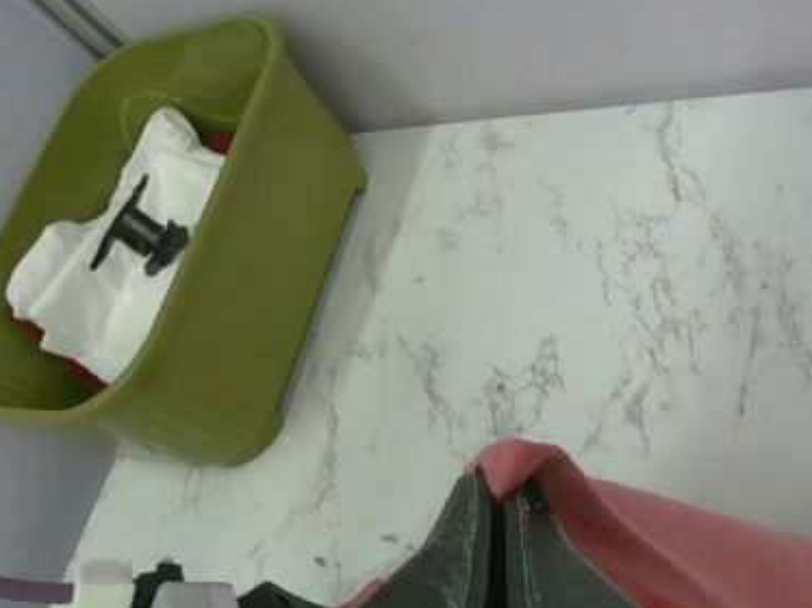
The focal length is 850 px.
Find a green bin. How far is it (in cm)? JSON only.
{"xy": [198, 398], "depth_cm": 64.1}
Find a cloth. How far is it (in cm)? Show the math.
Position in the image: (96, 315)
Edges: (49, 350), (194, 134)
Size in pixels = √((194 - 49)² + (350 - 134)²) = 260 px
Real size ≈ 25.4 cm
Depth = focal length × real size / size in pixels = 850 × 25.4 / 260 = 83.0 cm
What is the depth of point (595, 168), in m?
0.699
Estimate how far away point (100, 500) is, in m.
0.792
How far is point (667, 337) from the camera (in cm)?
60.0
